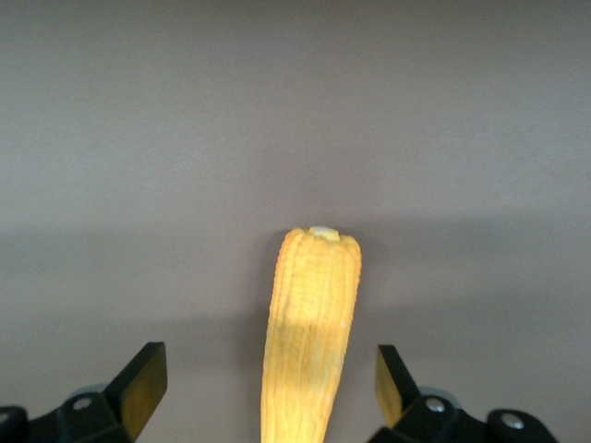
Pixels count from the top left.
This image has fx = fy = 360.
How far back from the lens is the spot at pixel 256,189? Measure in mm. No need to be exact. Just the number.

241

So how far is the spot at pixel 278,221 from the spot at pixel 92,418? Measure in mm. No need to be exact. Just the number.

160

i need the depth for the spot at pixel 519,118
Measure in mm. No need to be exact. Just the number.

242

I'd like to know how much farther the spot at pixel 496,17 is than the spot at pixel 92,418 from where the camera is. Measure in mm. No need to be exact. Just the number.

137

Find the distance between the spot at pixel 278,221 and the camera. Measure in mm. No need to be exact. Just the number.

243

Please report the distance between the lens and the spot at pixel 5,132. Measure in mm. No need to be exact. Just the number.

233

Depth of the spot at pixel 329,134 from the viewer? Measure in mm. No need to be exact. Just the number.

239

